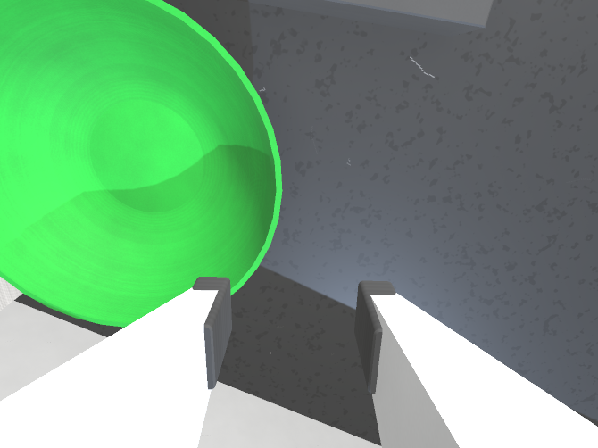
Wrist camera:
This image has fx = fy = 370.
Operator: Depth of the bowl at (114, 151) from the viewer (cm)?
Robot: The depth is 23.0 cm.
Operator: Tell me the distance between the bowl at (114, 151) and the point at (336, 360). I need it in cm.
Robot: Roughly 22.1 cm in a straight line.
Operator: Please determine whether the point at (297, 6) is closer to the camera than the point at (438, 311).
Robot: yep
